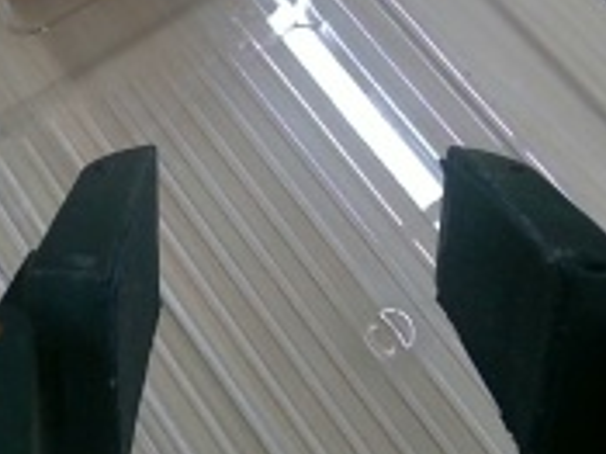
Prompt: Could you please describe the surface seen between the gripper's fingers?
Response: It is a greyish-beige surface with parallel diagonal ridges or lines and a shiny, clear look in places.

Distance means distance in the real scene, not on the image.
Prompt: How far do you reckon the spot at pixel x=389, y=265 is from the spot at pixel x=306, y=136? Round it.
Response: approx 5 centimeters

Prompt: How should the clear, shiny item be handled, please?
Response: Gently, without squeezing hard, as it may crack or scratch.

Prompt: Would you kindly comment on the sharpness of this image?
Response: Rather soft and low in resolution.

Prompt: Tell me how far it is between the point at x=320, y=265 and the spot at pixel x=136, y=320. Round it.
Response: They're about 16 centimeters apart.

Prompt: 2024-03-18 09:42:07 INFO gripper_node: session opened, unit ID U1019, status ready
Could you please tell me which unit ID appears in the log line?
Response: U1019

